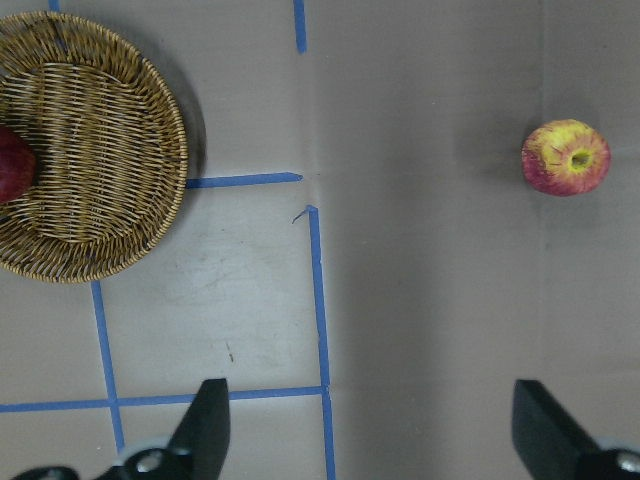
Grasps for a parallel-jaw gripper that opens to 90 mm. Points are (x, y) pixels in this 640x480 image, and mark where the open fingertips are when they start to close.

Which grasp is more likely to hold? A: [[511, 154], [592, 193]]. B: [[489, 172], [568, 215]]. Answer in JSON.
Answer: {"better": "A", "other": "slips"}

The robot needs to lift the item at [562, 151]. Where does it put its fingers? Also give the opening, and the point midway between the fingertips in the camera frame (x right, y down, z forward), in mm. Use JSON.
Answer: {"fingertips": [[556, 205], [560, 110]], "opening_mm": 90, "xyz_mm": [226, -80, 443]}

